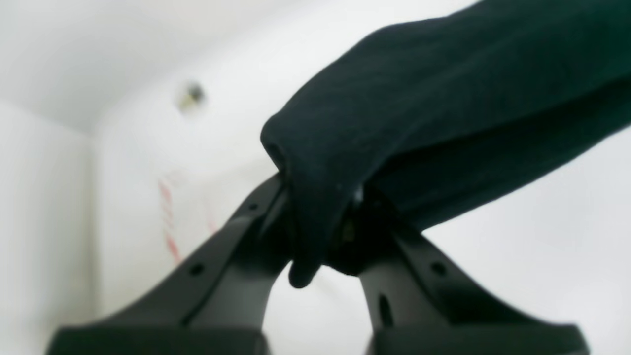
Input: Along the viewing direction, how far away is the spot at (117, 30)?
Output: 17.3 inches
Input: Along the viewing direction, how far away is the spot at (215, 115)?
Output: 18.3 inches
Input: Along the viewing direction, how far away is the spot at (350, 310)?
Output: 12.1 inches
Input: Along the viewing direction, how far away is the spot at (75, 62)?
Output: 18.0 inches
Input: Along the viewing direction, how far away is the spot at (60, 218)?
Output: 18.7 inches
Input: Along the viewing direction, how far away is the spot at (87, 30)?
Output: 16.6 inches
